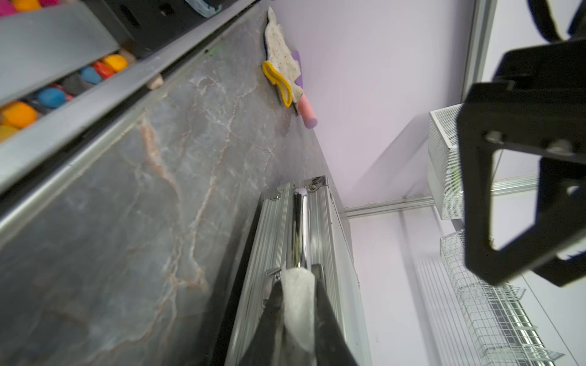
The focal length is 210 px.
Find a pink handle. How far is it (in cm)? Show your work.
Position in the image: (310, 120)
Opposite edges: (300, 98), (313, 127)
Size in the image = √((313 − 300)² + (127 − 98)²) = 32 px
Actual size ≈ 6.2 cm
Distance from the camera = focal length × actual size ÷ size in the image = 210 × 6.2 ÷ 32 = 40.7 cm
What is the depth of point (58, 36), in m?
0.089
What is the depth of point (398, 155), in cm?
65.3
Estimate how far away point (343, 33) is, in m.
0.441
